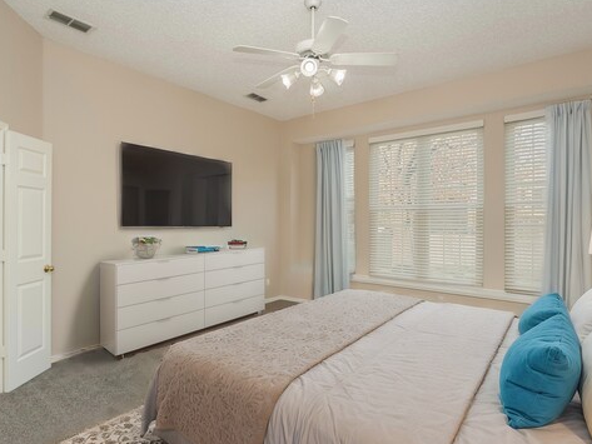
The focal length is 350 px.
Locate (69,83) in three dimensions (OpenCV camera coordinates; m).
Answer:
(-2.16, -1.32, 3.23)

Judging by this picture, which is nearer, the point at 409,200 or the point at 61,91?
the point at 61,91

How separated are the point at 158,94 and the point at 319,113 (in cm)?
229

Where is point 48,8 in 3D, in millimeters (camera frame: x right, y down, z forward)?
(-1922, -1656, 2617)

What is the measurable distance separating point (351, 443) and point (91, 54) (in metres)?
3.91

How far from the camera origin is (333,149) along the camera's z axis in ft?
17.1

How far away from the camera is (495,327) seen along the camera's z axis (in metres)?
2.37

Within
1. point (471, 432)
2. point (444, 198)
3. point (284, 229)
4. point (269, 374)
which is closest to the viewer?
point (471, 432)

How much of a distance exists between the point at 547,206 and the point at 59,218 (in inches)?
191

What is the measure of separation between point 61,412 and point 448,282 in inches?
164

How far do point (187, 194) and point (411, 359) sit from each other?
3.29 m

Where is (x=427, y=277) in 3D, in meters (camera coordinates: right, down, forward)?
(1.71, 0.72, 4.64)

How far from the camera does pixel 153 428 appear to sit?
2.03 m

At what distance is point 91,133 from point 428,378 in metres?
3.58

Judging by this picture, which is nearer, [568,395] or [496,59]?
[568,395]

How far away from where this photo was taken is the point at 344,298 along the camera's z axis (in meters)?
3.05

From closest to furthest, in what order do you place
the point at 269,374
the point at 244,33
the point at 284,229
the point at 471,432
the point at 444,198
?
the point at 471,432 < the point at 269,374 < the point at 244,33 < the point at 444,198 < the point at 284,229

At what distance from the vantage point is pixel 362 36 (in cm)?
305

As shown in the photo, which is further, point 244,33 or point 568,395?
point 244,33

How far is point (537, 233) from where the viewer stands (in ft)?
12.9

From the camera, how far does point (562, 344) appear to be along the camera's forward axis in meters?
1.37

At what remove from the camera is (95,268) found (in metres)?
3.45

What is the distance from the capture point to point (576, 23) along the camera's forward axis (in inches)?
115
